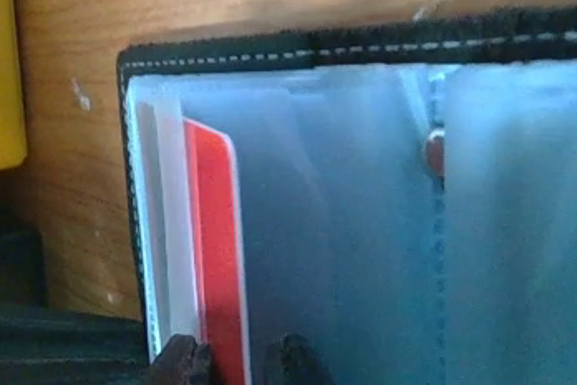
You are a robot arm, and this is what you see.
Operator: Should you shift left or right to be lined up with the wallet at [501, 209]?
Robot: right
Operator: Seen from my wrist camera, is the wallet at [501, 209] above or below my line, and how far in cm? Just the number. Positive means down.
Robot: -3.3
